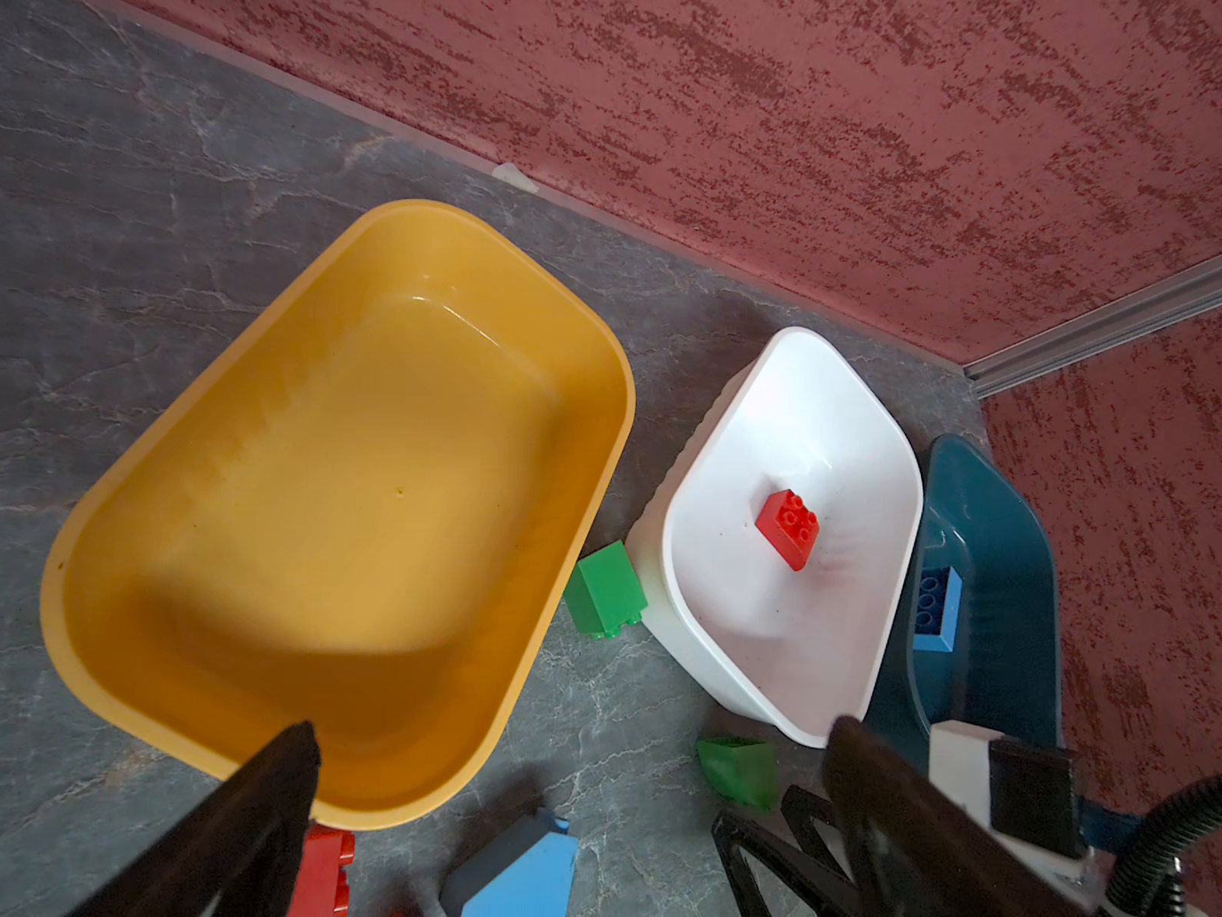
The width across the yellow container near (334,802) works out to 6 inches.
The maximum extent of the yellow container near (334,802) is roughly 10 inches.
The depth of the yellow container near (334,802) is 7 inches.
